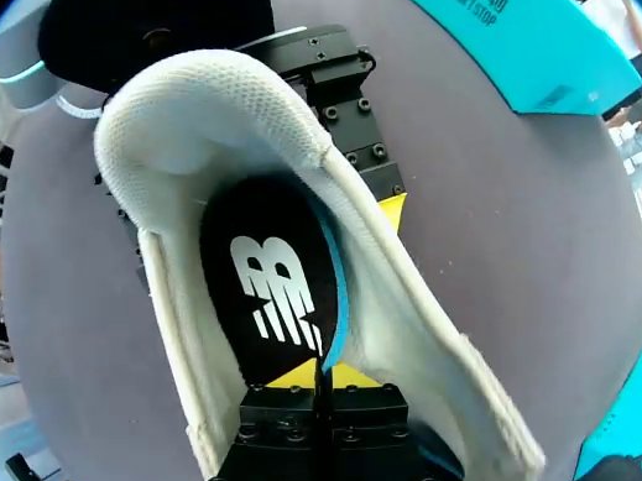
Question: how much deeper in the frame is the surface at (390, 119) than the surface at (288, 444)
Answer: 10.8 cm

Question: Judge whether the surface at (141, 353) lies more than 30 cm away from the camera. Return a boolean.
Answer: False

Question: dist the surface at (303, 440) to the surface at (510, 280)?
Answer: 16.8 cm

